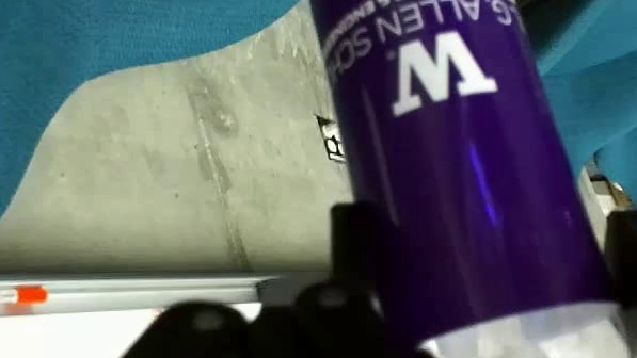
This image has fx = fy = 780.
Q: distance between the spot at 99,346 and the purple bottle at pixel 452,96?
Roughly 1016 mm.
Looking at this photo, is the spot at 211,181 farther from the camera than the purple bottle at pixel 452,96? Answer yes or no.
Yes
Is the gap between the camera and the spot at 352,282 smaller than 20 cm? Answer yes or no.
Yes
